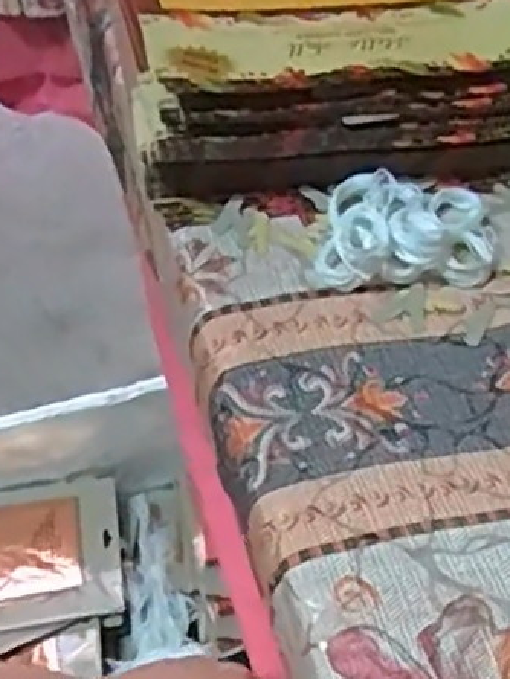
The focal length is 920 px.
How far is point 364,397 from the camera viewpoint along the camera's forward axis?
0.40 meters

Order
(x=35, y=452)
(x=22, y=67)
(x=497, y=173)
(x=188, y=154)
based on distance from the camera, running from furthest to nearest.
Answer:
(x=35, y=452) → (x=22, y=67) → (x=497, y=173) → (x=188, y=154)

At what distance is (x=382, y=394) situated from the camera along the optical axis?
15.61 inches

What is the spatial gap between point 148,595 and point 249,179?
1.886 ft

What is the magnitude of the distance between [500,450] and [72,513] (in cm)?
68.0

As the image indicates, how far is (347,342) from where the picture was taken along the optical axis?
0.41 m

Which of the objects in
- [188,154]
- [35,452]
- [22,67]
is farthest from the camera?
[35,452]

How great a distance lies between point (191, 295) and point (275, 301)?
0.04 metres

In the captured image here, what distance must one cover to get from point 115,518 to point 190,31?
65.6 cm

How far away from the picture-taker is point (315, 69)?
431 mm

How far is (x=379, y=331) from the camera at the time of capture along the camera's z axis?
1.370 ft

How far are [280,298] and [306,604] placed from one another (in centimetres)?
14.8

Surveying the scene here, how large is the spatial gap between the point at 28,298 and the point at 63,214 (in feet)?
0.57

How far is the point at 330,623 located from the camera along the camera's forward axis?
0.33 metres

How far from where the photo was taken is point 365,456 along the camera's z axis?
0.38 metres

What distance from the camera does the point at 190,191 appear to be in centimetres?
44.6

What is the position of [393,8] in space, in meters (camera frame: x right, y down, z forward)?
(0.068, -0.163, 0.463)

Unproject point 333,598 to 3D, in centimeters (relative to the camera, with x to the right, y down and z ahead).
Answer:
(2.9, 9.7, 33.6)

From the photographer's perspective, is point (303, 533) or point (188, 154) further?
point (188, 154)

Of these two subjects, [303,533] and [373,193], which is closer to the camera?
[303,533]

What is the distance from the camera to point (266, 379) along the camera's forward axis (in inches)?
15.53

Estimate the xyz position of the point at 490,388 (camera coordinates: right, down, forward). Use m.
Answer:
(0.104, 0.022, 0.403)

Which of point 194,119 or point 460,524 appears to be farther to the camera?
point 194,119
